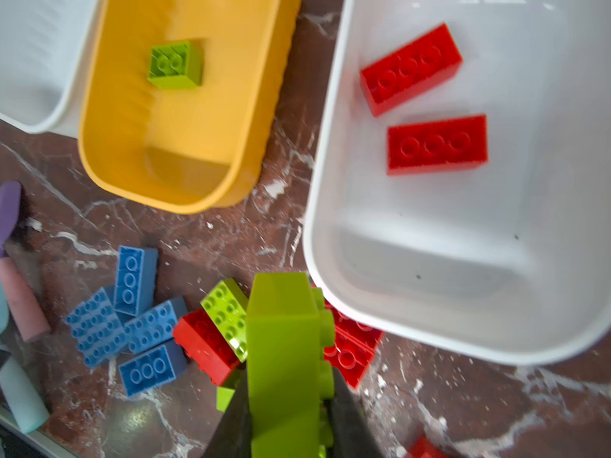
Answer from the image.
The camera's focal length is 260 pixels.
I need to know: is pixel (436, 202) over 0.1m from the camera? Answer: Yep
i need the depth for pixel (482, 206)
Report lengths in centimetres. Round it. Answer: Close to 21cm.
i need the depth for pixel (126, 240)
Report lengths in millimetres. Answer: Looks like 282mm.
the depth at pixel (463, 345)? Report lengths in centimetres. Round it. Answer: Approximately 15cm.
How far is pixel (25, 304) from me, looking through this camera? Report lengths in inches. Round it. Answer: The camera is 11in from pixel (25, 304).
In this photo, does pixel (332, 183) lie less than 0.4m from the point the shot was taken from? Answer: Yep
